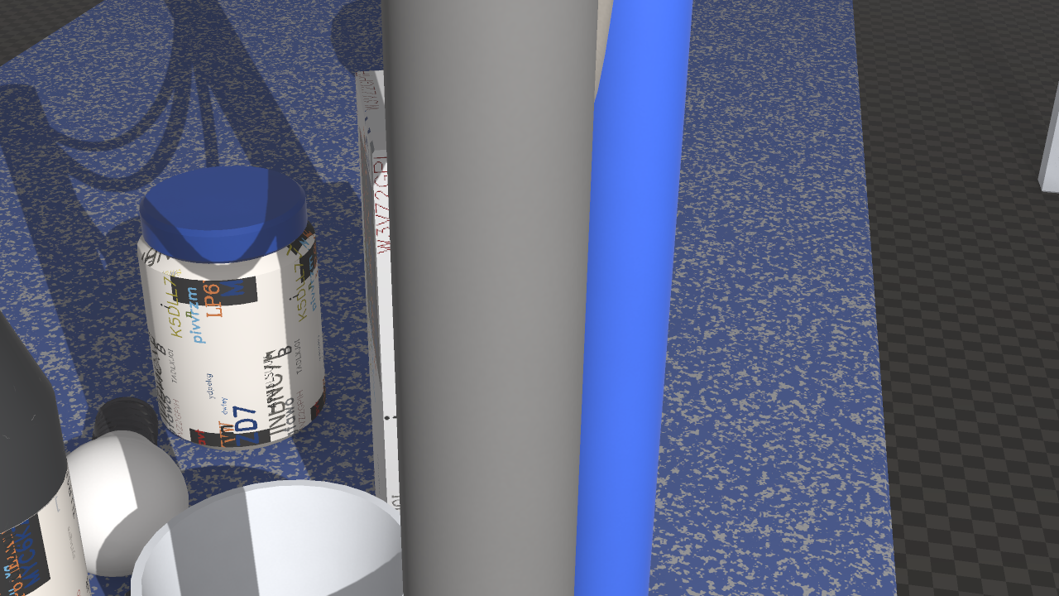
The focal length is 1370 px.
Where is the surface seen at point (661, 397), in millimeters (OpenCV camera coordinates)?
(38, 28, 390)

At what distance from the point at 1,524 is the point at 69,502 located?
0.029 meters

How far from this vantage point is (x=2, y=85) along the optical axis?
0.986 m

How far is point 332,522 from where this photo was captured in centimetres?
43.6

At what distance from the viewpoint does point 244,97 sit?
3.193 feet

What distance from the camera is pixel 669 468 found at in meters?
0.591

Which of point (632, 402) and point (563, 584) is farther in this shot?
point (632, 402)

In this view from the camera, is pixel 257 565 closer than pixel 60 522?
No

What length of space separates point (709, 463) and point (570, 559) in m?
0.431

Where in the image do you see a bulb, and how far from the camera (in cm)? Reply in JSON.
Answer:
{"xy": [123, 487], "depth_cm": 49.7}

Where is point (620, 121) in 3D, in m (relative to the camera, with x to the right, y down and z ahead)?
(0.023, -0.044, 0.341)

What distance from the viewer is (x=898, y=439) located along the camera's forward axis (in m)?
1.890

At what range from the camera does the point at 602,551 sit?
0.406 metres

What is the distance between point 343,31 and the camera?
1107mm

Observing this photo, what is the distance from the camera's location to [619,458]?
390 mm

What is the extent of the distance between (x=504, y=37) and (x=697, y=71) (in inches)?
36.42

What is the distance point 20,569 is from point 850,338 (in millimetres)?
439

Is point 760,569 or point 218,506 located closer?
point 218,506
